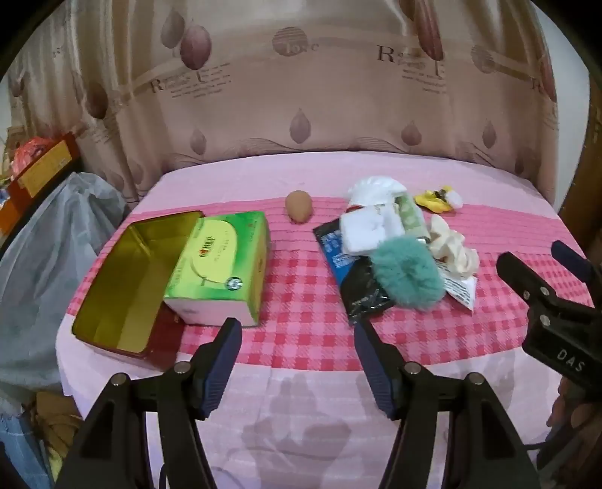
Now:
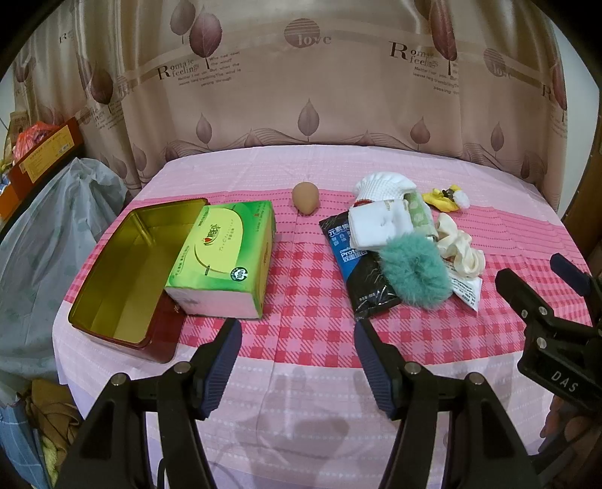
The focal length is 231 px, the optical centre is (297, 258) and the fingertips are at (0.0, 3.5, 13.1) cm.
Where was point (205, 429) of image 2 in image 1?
[207, 435]
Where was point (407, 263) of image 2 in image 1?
[399, 266]
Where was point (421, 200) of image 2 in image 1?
[413, 203]
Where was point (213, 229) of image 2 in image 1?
[208, 241]
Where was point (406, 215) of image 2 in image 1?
[397, 218]
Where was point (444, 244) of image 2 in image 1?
[436, 245]
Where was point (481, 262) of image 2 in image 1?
[475, 261]
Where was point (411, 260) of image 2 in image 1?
[403, 263]
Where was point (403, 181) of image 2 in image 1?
[394, 185]
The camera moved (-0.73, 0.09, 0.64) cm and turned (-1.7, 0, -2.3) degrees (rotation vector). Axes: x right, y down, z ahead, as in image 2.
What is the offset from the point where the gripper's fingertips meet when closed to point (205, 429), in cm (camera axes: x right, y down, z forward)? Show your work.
Same point in image 1: (207, 435)
Lens distortion: too large to triangulate
Estimated depth ≈ 15.9 cm
Right of the camera ≈ -8.5 cm
Down from the camera ≈ 16.0 cm
From the fingertips = (right, down, depth) − fingertips = (-8.5, 16.0, 15.9) − (0.0, 3.5, 13.1) = (-8.5, 12.5, 2.8) cm
If I closed now, would that point be between the fingertips? no
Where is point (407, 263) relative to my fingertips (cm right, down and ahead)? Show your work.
Same point in image 1: (399, 266)
Lens distortion: small
Without the rotation = (399, 266) rotated by (1.7, 0, 2.3) degrees = (399, 263)
Parallax in x = 399 − 407 = -8 px, too small to triangulate
Estimated depth ≈ 21.7 cm
Right of the camera ≈ 11.3 cm
Down from the camera ≈ 0.5 cm
From the fingertips = (right, down, depth) − fingertips = (11.3, 0.5, 21.7) − (0.0, 3.5, 13.1) = (11.3, -3.0, 8.6) cm
If I closed now, would that point be between the fingertips? no
